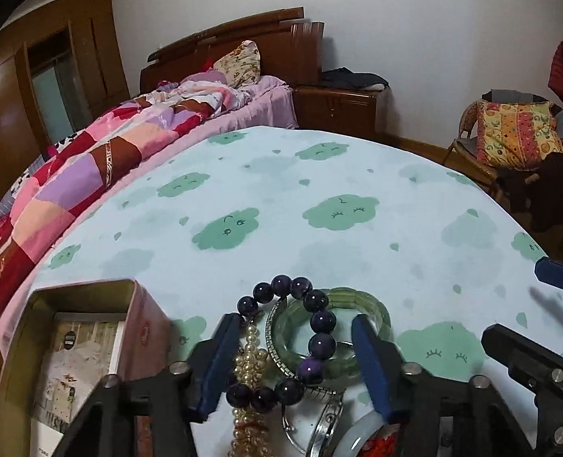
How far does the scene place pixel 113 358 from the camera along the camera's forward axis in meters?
0.14

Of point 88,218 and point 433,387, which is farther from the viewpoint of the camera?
point 88,218

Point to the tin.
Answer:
[68, 364]

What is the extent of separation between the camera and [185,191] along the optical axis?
285mm

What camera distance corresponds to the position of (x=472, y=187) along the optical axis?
222 mm

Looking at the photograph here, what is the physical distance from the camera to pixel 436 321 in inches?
5.16

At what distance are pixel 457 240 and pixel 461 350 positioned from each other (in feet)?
0.33

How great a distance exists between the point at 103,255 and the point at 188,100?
3.881 feet

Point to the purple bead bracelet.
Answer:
[291,340]

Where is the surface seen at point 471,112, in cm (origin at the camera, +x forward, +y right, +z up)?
(77.6, 82.1, 55.0)

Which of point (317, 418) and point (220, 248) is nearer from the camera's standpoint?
point (317, 418)

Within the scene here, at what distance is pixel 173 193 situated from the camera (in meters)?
0.28

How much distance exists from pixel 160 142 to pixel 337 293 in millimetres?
979

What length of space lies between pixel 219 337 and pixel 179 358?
7.8cm

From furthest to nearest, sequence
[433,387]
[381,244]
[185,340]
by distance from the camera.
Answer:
1. [381,244]
2. [185,340]
3. [433,387]

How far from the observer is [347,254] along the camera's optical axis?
0.19 metres

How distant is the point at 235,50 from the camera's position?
4.631ft

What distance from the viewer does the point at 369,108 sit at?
1.24 m

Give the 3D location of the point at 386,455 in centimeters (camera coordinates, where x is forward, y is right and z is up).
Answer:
(7.2, 4.9, -10.5)
